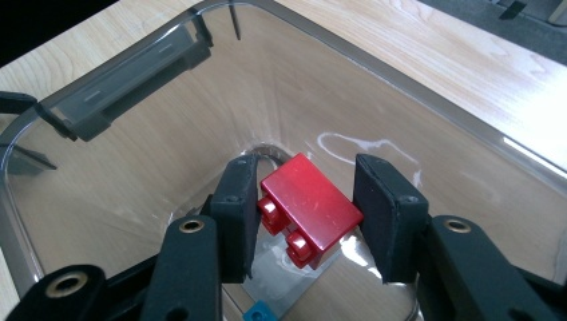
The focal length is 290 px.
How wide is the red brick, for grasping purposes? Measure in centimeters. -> Approx. 3.1 centimetres.
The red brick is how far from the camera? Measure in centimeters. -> Approx. 9.5 centimetres.
